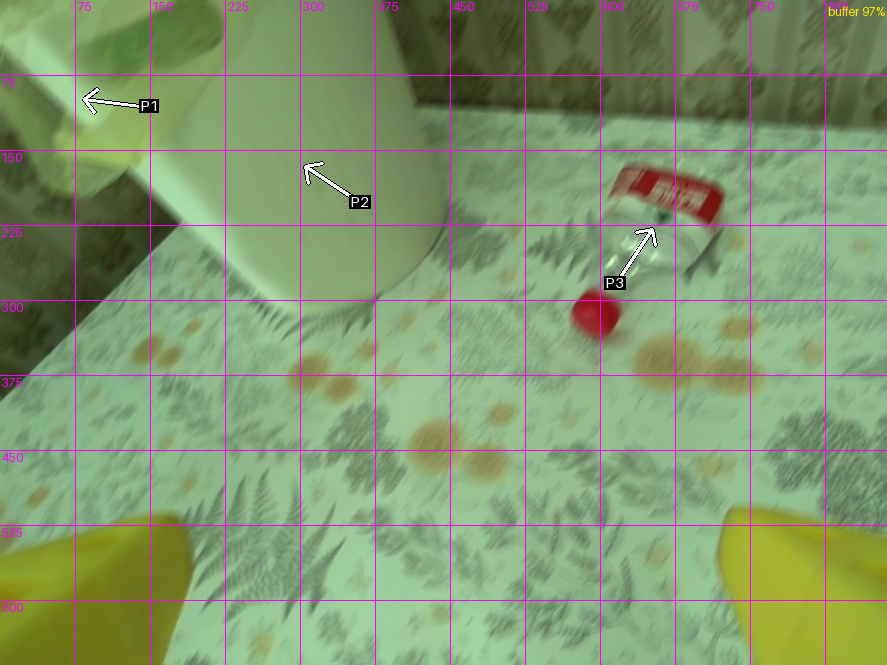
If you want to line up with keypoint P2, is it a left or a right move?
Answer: Left, judging by the image.
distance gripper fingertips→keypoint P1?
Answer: 36.9 cm in a straight line.
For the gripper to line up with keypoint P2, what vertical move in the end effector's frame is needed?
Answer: Move 1.6 cm up.
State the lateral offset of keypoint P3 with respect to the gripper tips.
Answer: 15.0 cm to the right, more or less.
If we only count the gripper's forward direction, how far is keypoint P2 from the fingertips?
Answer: It's 32.9 cm.
